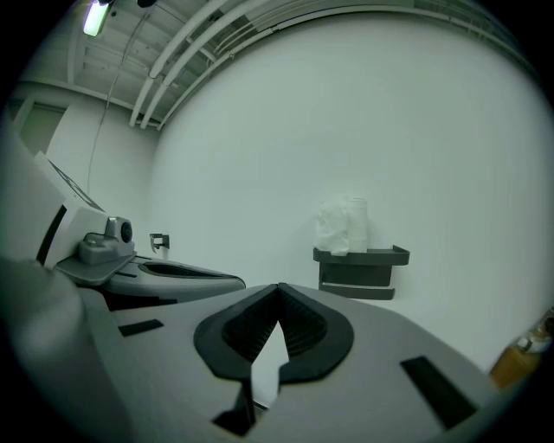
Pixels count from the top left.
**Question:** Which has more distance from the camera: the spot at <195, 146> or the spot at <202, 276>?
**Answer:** spot at <195, 146>

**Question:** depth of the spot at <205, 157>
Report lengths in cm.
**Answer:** 57.6

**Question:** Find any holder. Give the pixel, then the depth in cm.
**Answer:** <359, 268>, 25.7 cm

